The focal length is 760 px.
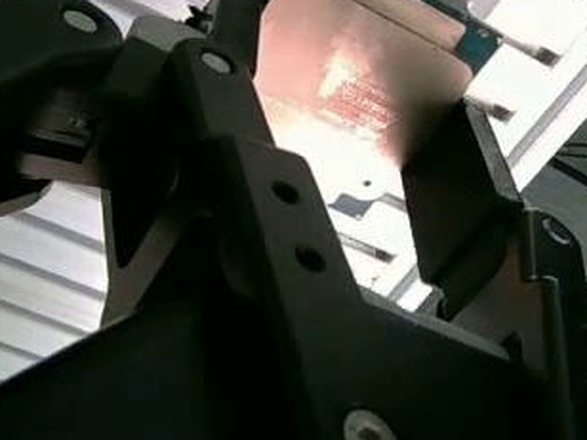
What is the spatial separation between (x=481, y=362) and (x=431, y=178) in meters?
0.064

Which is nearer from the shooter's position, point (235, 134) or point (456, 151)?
point (235, 134)

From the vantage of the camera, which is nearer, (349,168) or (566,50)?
(349,168)

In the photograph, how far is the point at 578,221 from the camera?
5.134 ft

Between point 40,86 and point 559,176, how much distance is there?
1506 mm

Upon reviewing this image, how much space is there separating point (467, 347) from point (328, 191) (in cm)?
7.4

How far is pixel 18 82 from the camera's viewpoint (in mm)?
89

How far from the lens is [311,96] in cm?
14.4

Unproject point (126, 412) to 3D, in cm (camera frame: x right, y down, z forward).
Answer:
(-1.4, 1.6, 6.5)

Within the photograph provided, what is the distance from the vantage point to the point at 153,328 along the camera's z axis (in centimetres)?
7.3

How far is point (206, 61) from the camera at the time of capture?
0.108 meters

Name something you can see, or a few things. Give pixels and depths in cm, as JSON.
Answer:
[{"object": "cpu", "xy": [357, 94], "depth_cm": 14.4}]

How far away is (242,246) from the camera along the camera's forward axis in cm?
7.9

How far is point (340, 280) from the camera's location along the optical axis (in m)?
0.080

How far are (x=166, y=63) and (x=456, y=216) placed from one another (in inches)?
2.31

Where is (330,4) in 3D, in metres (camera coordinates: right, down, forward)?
(0.007, -0.039, 0.132)

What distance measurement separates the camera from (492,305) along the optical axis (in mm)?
111

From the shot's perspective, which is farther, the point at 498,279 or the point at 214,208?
the point at 498,279
